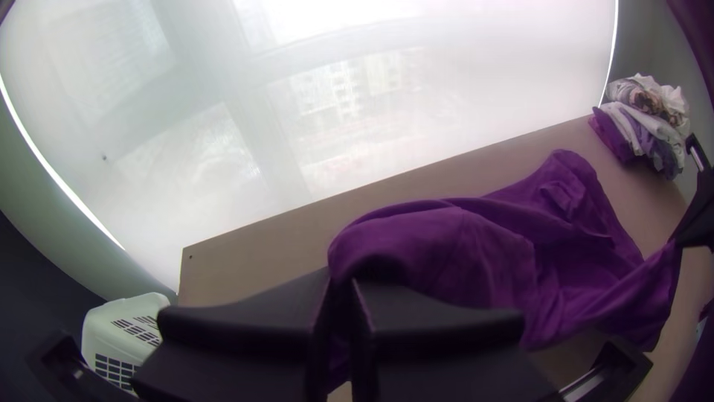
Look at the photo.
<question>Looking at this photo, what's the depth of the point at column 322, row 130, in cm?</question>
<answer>About 55.0 centimetres.</answer>
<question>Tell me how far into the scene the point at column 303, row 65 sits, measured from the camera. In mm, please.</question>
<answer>About 455 millimetres.</answer>
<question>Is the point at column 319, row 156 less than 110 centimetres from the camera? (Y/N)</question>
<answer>Y.</answer>
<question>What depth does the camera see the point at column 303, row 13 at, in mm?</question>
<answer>About 380 millimetres.</answer>
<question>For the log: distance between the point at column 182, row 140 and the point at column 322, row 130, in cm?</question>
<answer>About 31.3 centimetres.</answer>
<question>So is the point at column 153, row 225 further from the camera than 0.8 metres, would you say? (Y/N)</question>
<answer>N.</answer>
